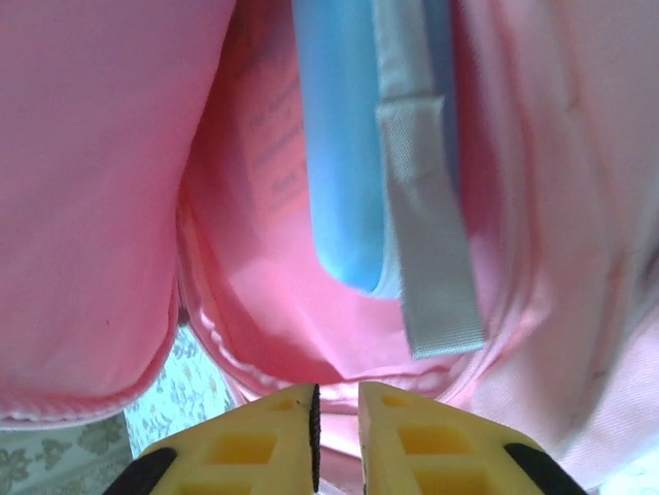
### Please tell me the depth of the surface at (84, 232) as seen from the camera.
~15.5 centimetres

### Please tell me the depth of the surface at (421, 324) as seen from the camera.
~11.1 centimetres

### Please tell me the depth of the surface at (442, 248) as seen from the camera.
~11.4 centimetres

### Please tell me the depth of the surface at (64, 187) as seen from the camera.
~13.9 centimetres

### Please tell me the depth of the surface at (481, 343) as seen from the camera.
~11.0 centimetres

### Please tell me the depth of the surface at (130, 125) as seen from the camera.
~15.3 centimetres

